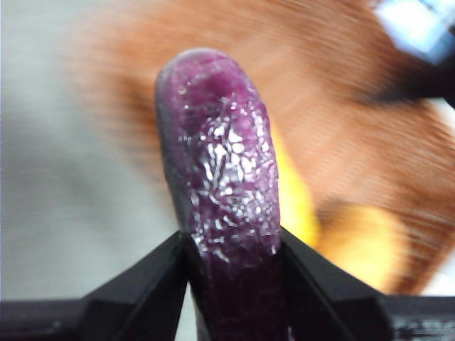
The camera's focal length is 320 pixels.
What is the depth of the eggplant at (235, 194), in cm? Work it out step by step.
Physical size ~ 3.8 cm
Opposite edges: (174, 205), (278, 188)
Apparent size = sqrt((278 - 174)**2 + (205 - 188)**2) = 105 px
Distance from the camera = focal length * physical size / apparent size = 320 * 3.8 / 105 = 11.6 cm
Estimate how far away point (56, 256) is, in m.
0.326
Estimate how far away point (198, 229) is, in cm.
11.1
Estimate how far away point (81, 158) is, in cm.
37.7
